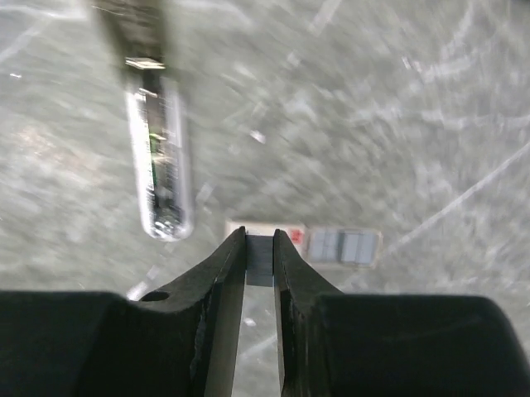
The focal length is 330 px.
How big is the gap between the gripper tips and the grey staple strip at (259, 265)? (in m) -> About 0.013 meters straight-line.
